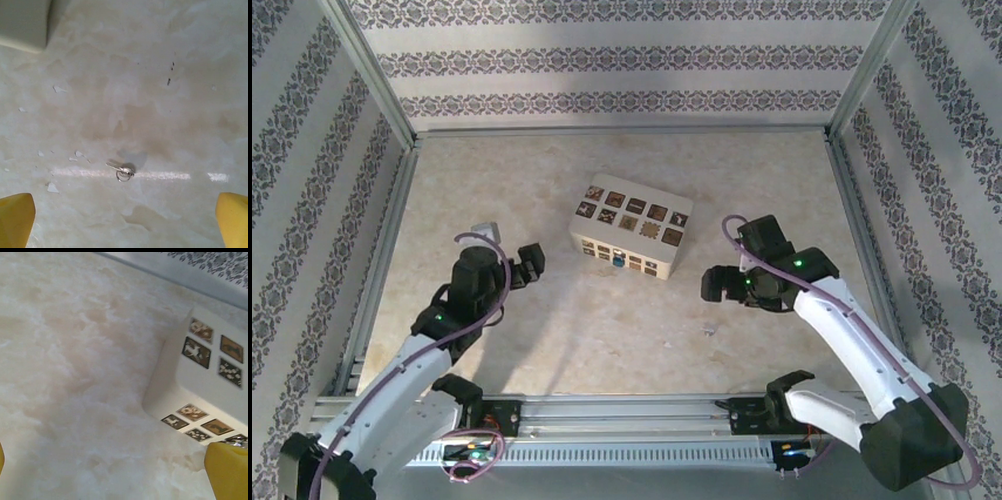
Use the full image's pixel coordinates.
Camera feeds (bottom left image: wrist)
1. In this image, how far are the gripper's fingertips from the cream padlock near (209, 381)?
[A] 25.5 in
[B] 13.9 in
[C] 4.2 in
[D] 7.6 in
[D]
